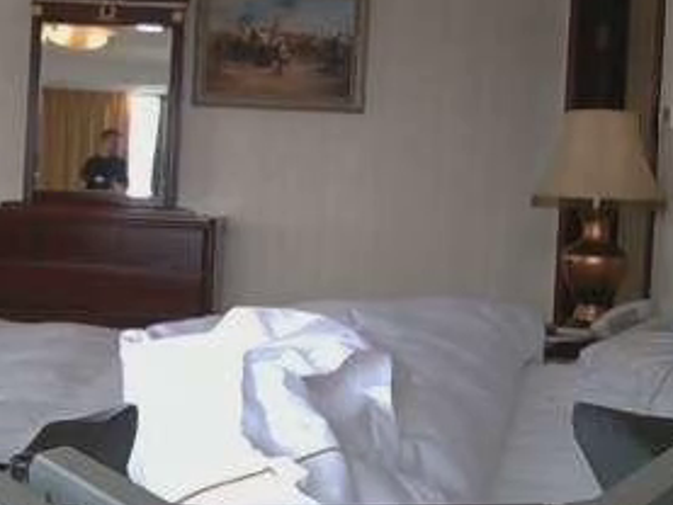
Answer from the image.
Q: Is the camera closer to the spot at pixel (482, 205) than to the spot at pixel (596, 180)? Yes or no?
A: no
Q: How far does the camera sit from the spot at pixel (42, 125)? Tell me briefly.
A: Around 4.34 m.
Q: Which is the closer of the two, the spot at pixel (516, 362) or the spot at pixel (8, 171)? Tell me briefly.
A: The spot at pixel (516, 362).
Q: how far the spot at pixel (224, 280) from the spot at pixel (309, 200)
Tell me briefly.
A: approx 0.54 m
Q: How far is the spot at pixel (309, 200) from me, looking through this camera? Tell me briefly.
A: Looks like 4.45 m.
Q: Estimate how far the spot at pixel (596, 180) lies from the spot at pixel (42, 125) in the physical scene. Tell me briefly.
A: About 2.54 m.
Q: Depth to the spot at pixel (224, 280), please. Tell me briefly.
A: Roughly 4.45 m from the viewpoint.
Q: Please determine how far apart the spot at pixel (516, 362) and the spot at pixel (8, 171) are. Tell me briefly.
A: Close to 3.08 m.
